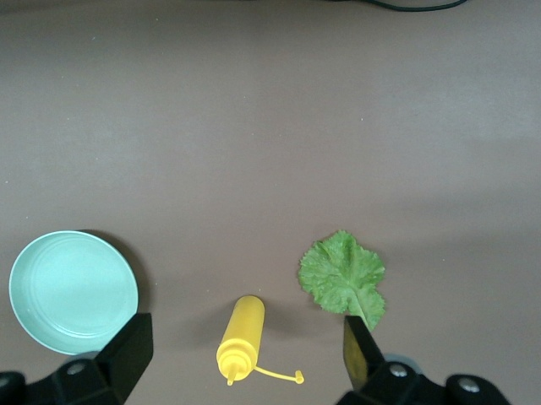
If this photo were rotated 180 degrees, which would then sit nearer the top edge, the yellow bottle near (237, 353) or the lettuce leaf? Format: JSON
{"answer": "the yellow bottle"}
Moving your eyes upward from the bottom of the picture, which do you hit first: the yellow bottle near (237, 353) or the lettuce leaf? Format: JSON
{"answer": "the yellow bottle"}
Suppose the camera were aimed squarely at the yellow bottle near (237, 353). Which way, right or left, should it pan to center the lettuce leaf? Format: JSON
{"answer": "right"}
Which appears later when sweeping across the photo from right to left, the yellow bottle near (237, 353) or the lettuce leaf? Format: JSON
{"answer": "the yellow bottle"}
